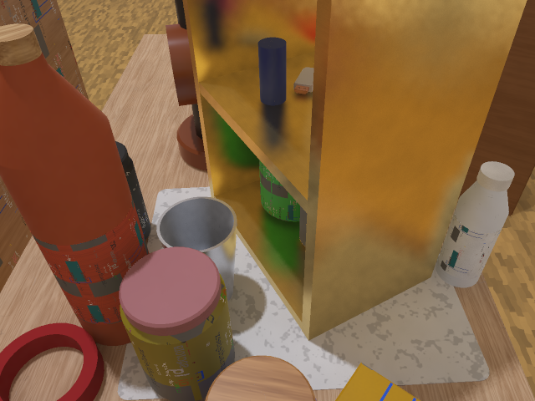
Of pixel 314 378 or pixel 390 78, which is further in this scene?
pixel 314 378

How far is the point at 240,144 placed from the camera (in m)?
0.587

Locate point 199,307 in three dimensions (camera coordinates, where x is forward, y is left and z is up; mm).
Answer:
(352, 53, -83)

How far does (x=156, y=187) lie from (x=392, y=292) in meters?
0.360

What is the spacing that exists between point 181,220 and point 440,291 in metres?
0.298

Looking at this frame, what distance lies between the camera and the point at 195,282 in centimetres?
36.9

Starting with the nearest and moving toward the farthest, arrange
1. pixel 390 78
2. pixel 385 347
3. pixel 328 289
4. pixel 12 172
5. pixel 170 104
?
pixel 390 78 → pixel 12 172 → pixel 328 289 → pixel 385 347 → pixel 170 104

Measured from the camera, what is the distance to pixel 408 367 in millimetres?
445

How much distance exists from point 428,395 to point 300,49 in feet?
1.311

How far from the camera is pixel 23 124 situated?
0.306m

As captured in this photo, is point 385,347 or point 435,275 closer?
point 385,347

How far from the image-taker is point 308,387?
0.331 metres

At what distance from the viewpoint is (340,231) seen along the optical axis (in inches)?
14.84

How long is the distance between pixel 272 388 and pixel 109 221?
0.603 ft

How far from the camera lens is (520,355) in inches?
57.04

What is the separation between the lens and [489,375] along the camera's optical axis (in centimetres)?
43.8

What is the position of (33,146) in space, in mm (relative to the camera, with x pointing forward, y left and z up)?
(310, 161, 37)
